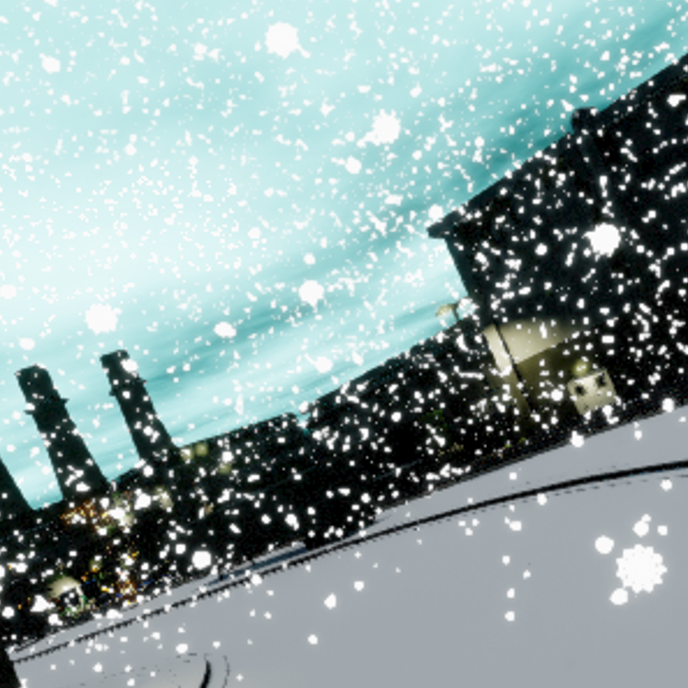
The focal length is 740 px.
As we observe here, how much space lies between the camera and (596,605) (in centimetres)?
929

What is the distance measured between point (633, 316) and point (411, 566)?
95.0 ft

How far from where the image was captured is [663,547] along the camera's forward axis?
10.5m

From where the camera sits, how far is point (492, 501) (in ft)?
78.5

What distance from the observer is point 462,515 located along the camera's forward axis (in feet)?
81.5

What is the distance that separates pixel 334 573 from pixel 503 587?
13469mm

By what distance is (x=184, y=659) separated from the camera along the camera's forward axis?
63.0 feet

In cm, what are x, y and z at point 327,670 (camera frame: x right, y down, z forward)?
(-25, 574, 1253)

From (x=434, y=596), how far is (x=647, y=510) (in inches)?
182

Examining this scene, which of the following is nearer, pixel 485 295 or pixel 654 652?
pixel 654 652

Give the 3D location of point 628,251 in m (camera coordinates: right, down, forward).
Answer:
(16.26, -5.15, 40.84)

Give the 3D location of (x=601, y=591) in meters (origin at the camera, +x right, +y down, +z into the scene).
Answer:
(3.69, 3.56, 9.79)

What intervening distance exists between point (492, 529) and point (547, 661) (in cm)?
1146

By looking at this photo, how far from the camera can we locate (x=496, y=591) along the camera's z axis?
12.5 metres

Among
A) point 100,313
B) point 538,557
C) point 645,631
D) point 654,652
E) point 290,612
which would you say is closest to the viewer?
point 100,313

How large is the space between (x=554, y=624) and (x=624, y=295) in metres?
36.9

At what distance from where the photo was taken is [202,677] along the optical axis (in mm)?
15583

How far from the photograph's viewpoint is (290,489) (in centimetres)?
3565

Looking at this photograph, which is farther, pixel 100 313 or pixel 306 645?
pixel 306 645

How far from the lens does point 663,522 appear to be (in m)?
12.0

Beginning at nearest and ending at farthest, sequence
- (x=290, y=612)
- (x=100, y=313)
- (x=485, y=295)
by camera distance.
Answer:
(x=100, y=313) < (x=290, y=612) < (x=485, y=295)

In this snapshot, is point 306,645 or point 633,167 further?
point 633,167

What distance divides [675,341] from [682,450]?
2751 cm
